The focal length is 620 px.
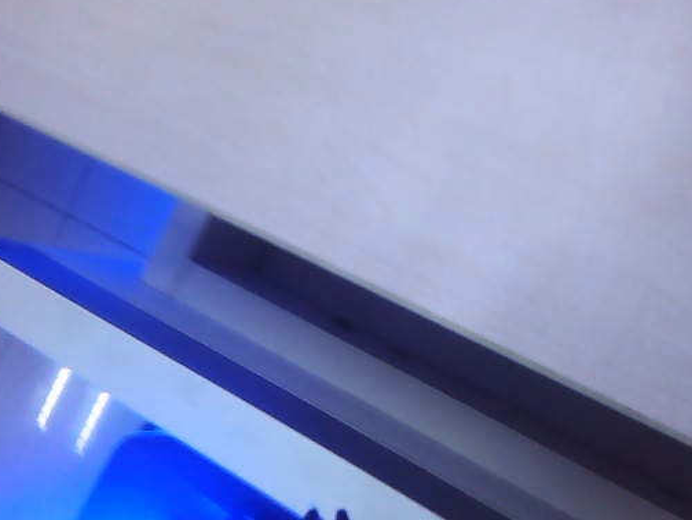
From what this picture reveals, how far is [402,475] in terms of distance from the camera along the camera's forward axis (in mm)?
183

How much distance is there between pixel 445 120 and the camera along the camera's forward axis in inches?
6.12

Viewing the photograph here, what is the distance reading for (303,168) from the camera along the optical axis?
0.166m

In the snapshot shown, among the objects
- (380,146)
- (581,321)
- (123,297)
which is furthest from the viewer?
(123,297)

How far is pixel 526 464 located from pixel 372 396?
0.220 feet

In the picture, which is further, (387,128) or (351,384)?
(351,384)

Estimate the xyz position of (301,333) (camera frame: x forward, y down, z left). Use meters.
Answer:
(0.280, 0.033, 0.020)

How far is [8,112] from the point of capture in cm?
20.2

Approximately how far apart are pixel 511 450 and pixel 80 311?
16.6 cm

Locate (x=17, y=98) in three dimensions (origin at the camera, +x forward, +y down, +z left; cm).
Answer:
(20.2, -5.0, 10.1)

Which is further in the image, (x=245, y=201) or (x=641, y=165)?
(x=245, y=201)

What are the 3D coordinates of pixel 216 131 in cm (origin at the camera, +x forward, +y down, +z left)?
(17.6, -3.5, 3.5)

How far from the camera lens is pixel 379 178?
158 mm

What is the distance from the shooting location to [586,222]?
14.0 centimetres

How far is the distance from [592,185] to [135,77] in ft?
0.432

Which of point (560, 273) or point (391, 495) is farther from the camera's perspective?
point (391, 495)

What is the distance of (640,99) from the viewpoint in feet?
0.464

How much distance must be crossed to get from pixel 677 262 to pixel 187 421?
14.0 centimetres

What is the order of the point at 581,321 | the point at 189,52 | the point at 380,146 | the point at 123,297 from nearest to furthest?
1. the point at 581,321
2. the point at 380,146
3. the point at 189,52
4. the point at 123,297

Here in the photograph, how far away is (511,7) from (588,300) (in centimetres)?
7.5

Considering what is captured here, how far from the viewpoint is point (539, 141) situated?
0.147 meters

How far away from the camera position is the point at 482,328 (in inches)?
5.63

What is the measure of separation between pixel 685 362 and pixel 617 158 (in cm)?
4.7
